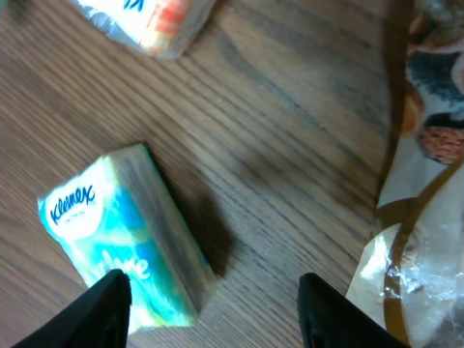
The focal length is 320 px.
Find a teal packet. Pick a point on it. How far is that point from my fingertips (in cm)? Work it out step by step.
Where the fingertips would meet: pixel (220, 287), depth ≈ 9.5 cm
Teal packet: pixel (109, 214), depth ≈ 11.7 cm
Ahead = object depth - fingertip depth = 11.7 - 9.5 = 2.2 cm
Right of the fingertips ≈ -4.2 cm
Down from the fingertips ≈ -1.9 cm
Total distance = √(ahead² + right² + down²) = √(2.2² + (-4.2)² + (-1.9)²) = 5.1 cm
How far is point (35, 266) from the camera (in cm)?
19.7
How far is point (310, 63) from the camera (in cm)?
10.5
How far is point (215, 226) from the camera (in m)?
0.138
